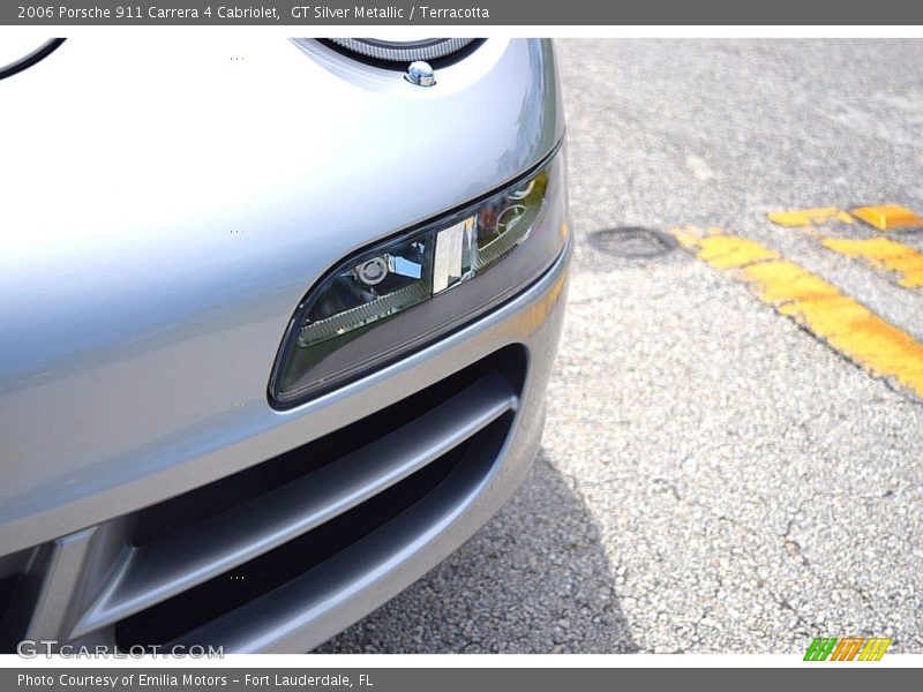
Estimate the camera's range to the black grille at column 330, row 531.

About 1.67 metres.

Estimate the distance from the camera to the grille slat at column 293, row 506.

It's roughly 1.54 metres from the lens.

Depth of the headlight lens at column 418, row 287 from the viewer?

The camera is 1.55 metres from the headlight lens at column 418, row 287.

Let me check the distance from the black grille at column 330, row 531 to the grille slat at column 293, row 506.

Best guess: 0.14 metres.

The point at column 181, row 344: less than 3 metres from camera?

Yes

Which one is farther, camera-wise: the point at column 502, row 406 or the point at column 601, row 469?

The point at column 601, row 469 lies farther out.

